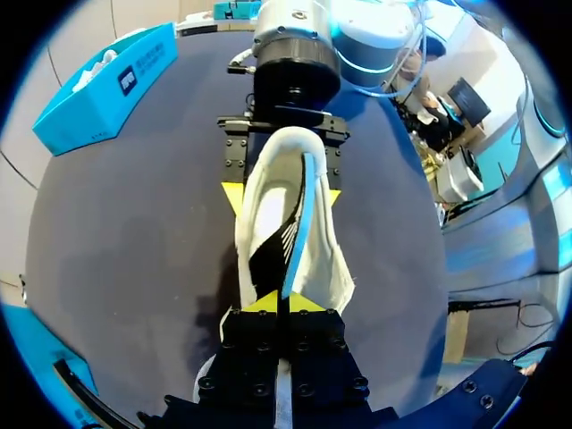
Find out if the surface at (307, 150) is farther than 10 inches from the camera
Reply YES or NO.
NO
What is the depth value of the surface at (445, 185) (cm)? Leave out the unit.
133.2
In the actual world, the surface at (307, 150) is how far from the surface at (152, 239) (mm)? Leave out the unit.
207
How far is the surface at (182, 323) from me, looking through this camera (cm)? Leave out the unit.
16.9
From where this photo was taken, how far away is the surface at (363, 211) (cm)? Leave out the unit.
25.8
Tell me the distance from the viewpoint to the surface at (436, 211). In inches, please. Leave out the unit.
11.7
